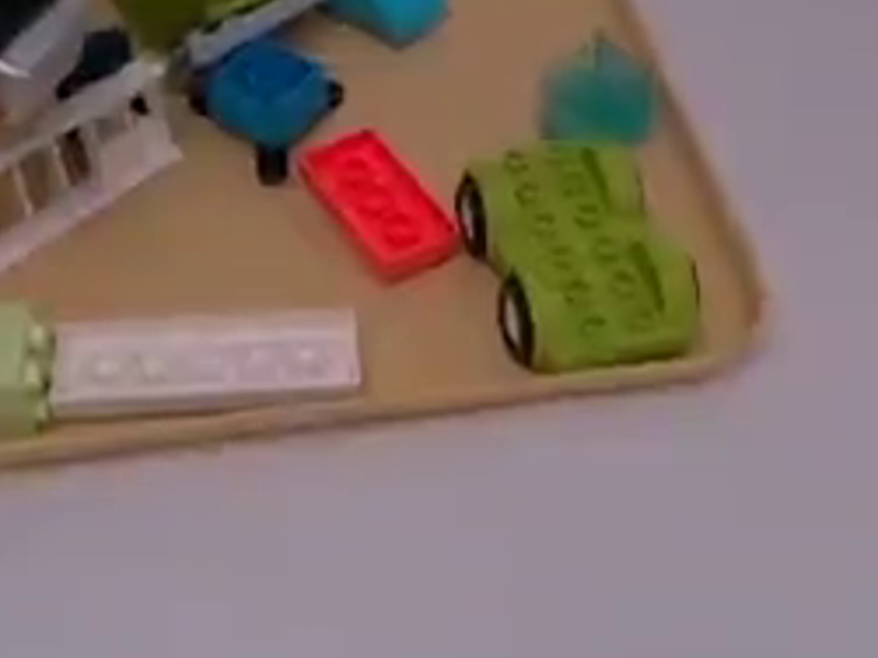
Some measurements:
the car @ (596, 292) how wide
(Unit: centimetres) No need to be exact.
That'd be about 6 centimetres.
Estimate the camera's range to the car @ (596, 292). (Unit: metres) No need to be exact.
Close to 0.44 metres.
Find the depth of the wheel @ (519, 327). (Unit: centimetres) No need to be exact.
It's 44 centimetres away.
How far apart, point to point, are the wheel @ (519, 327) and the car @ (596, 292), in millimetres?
Straight line: 28 millimetres.
